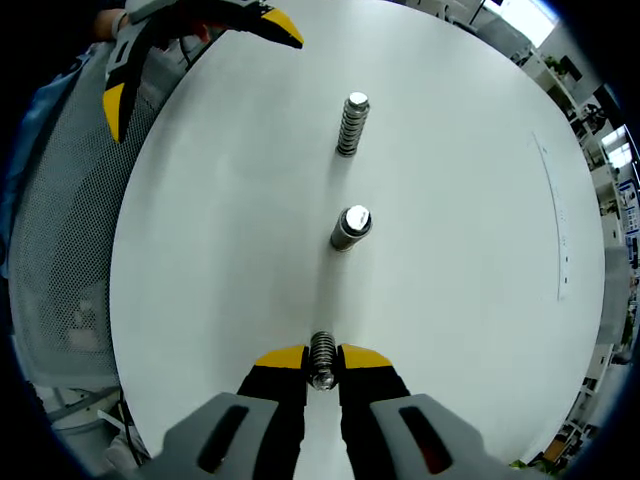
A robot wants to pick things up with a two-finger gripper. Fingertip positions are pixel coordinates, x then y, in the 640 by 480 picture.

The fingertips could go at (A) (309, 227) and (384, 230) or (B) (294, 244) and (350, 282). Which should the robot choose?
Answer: A

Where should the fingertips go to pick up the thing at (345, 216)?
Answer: [[320, 213], [372, 254]]

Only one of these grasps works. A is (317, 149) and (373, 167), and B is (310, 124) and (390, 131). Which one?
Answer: B

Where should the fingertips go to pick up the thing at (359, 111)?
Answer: [[325, 123], [378, 136]]

